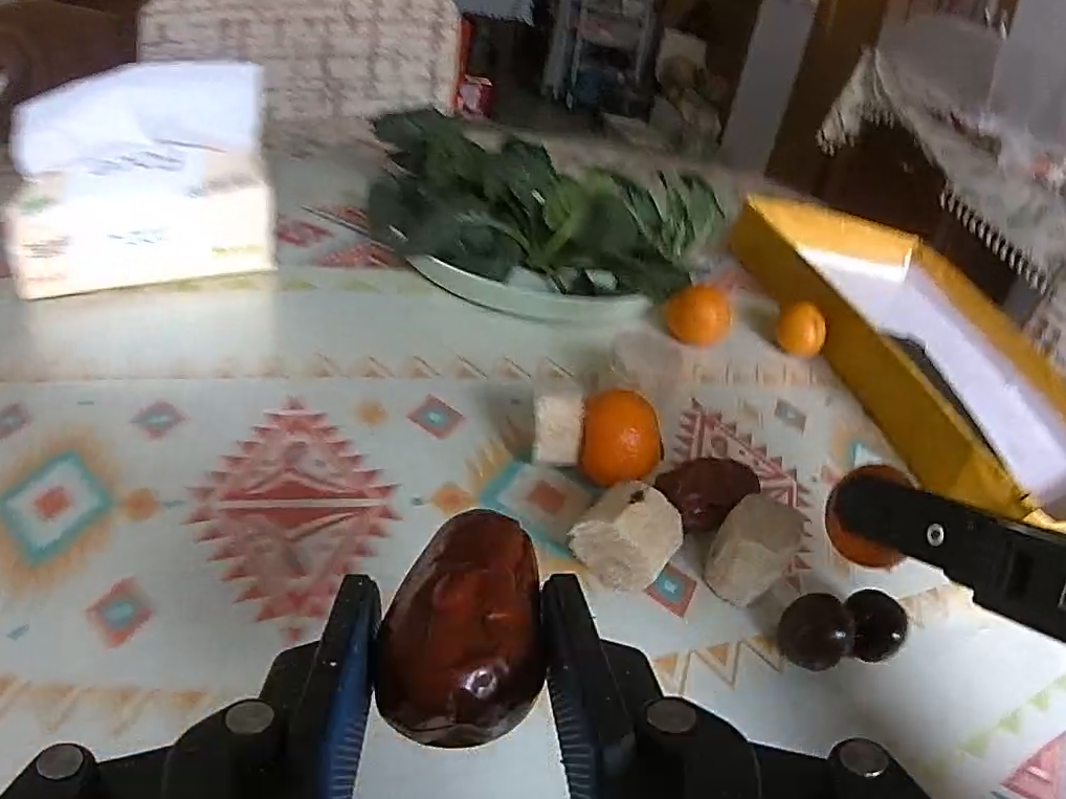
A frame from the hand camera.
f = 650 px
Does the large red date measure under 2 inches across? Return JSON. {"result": true}
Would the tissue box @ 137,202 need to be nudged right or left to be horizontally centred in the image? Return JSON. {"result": "right"}
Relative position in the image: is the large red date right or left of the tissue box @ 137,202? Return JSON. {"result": "right"}
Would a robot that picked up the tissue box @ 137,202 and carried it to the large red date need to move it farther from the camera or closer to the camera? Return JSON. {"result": "closer"}
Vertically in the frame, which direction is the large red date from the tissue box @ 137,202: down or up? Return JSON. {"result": "down"}
